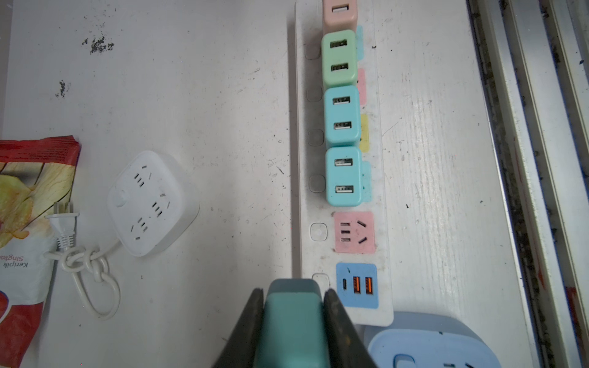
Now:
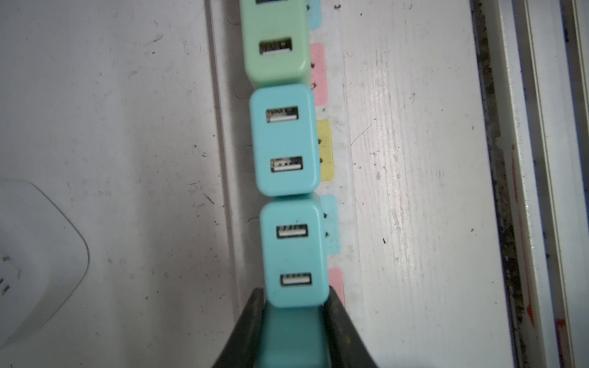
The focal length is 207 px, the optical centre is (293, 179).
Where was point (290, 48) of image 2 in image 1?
[347, 68]
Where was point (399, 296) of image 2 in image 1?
[420, 250]
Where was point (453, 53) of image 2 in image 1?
[461, 72]
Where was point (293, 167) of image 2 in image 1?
[345, 127]
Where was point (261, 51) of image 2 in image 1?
[332, 70]
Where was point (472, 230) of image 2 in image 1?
[481, 201]
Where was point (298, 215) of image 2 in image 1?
[347, 153]
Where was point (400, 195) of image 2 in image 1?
[420, 172]
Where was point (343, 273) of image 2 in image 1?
[374, 215]
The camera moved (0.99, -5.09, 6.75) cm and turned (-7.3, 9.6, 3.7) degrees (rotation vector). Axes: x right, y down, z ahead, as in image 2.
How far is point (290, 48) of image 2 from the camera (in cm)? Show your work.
Match in image 1: (347, 68)
Lens distortion: small, but non-square pixels can throw off triangulation
Estimated depth ≈ 8.0 cm
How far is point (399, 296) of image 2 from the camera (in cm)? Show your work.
Match in image 1: (420, 250)
Lens distortion: small, but non-square pixels can throw off triangulation
Estimated depth ≈ 15.3 cm
